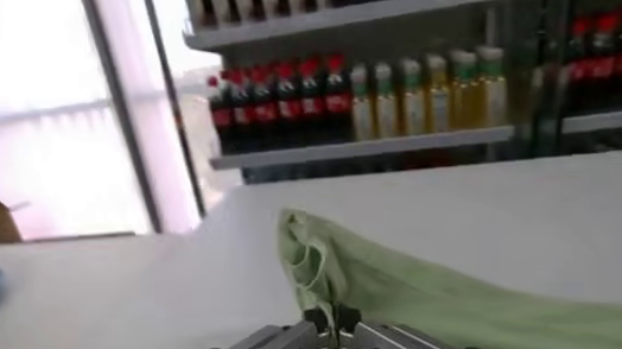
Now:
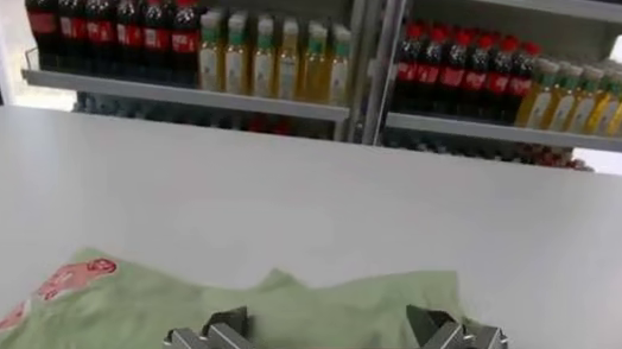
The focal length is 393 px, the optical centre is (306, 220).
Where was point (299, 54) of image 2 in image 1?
[449, 84]
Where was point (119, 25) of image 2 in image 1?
[280, 102]
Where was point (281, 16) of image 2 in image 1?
[422, 54]
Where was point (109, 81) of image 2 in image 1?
[278, 152]
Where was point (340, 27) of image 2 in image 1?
[487, 48]
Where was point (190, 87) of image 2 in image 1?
[347, 141]
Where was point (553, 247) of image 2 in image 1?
out of view
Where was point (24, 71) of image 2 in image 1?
[210, 160]
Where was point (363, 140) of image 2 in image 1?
[536, 154]
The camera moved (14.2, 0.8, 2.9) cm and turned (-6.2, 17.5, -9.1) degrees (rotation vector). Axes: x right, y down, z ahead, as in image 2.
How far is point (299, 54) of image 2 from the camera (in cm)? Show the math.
Match in image 1: (449, 84)
Lens distortion: small
With the camera's turn undone = (449, 84) rotated by (6.2, -17.5, 9.1) degrees = (349, 60)
Parallax in x = 349 − 299 = 50 px
Pixels from centre = 349 − 306 = 43 px
Depth = (focal length × move right − pixels from centre × move ahead) / parallax = (393 × 14.2 − 43 × 2.9) / 50 = (5580.6 − 124.7) / 50 = 5455.9 / 50 = 109.1 cm
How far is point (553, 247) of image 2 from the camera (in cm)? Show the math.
Match in image 1: out of view, so can't triangulate
Depth by eye ≈ 43.8 cm
